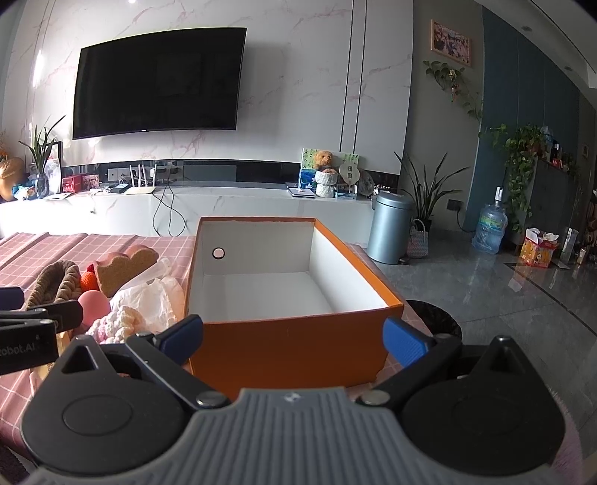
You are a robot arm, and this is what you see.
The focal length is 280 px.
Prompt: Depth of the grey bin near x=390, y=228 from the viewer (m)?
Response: 1.55

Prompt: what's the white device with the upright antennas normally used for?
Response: it's normally used to provide a wi-fi internet connection.

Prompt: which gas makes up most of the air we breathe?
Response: nitrogen makes up most of the air, at about 78 percent.

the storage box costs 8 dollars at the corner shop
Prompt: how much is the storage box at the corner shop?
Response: it costs 8 dollars.

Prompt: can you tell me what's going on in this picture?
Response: a robot with two black arms faces an open, empty orange and white box on a checked pink cloth, in a living room with plants and a tv on the wall.

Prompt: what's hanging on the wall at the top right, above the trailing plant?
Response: it's a framed picture.

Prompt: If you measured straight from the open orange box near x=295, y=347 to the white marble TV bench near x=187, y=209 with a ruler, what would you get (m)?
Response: 1.49

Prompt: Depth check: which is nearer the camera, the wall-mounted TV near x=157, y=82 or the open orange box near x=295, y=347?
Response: open orange box

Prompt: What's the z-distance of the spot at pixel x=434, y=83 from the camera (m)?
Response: 1.65

